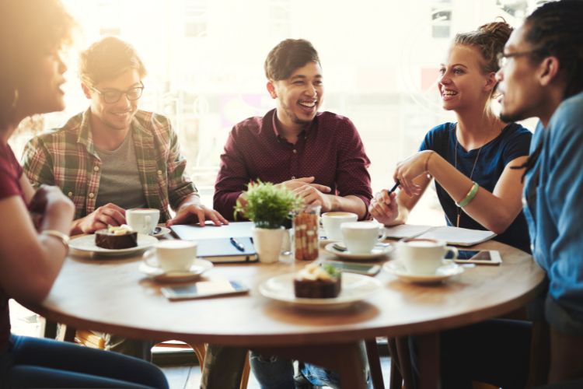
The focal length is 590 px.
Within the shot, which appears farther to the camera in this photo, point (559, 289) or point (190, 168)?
point (190, 168)

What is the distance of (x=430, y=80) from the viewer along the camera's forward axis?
2.96 metres

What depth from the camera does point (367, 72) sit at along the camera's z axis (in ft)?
9.61

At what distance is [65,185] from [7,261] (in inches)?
44.0

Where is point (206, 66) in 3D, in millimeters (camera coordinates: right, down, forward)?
(-409, -614, 2826)

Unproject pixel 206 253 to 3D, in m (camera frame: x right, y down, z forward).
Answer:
(-0.22, 0.15, 1.51)

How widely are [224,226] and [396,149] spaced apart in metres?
1.37

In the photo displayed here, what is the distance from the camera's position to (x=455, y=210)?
2.23 meters

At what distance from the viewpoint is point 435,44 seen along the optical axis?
2.93 meters

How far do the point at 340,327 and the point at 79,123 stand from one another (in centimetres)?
157

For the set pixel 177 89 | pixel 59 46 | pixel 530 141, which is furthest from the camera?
pixel 177 89

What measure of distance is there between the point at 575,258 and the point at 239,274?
2.37ft

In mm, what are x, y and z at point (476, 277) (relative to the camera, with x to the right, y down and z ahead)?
(423, 189, 1345)

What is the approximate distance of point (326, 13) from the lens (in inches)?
112

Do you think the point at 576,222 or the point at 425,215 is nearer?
the point at 576,222

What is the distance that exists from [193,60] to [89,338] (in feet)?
4.58

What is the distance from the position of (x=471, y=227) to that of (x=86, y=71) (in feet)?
4.99

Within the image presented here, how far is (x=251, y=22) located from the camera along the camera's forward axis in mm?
2820

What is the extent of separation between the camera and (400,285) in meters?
1.28

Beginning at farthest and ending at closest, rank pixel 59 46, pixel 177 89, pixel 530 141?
pixel 177 89 → pixel 530 141 → pixel 59 46

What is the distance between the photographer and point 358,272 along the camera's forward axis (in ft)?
4.46

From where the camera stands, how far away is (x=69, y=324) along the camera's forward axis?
1.09 metres

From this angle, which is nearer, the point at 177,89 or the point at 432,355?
the point at 432,355
